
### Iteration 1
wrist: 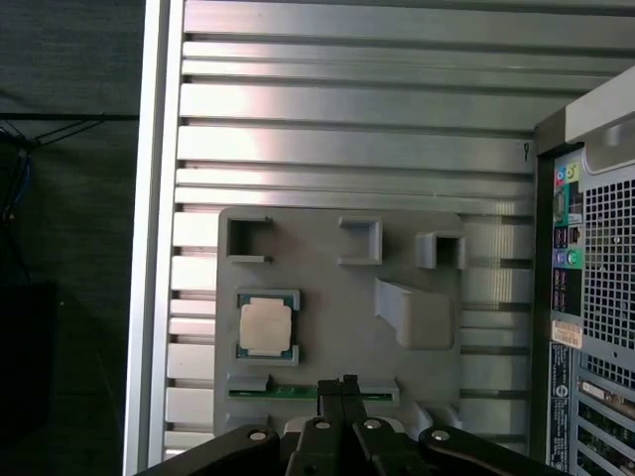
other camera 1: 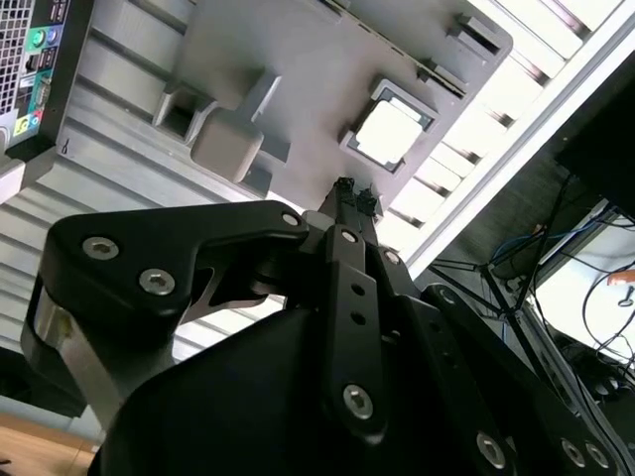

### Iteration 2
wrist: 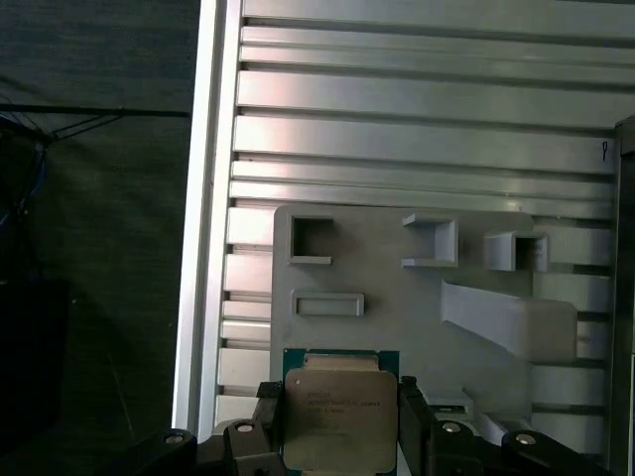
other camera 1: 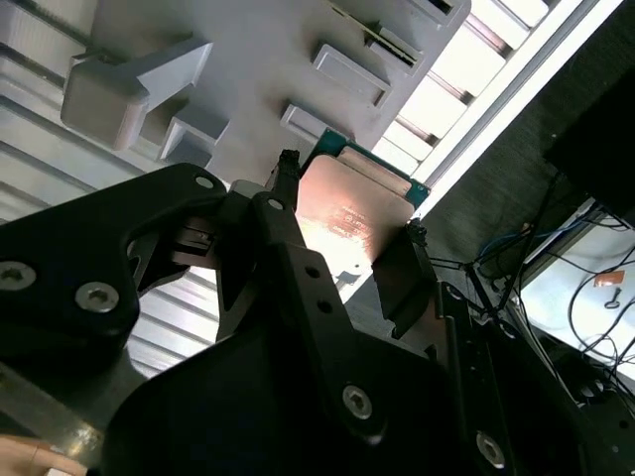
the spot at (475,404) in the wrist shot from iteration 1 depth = 0.355 m
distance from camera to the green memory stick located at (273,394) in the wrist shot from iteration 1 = 0.329 m
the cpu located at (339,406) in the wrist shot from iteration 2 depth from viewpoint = 0.148 m
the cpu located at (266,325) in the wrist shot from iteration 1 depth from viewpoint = 0.336 m
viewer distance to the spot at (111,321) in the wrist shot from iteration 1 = 1.213 m
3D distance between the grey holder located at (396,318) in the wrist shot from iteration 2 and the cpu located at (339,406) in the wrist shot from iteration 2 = 0.188 m
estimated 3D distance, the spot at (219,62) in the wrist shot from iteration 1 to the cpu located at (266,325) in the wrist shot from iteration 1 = 0.245 m
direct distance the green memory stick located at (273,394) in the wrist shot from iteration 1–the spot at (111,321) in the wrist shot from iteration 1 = 1.073 m
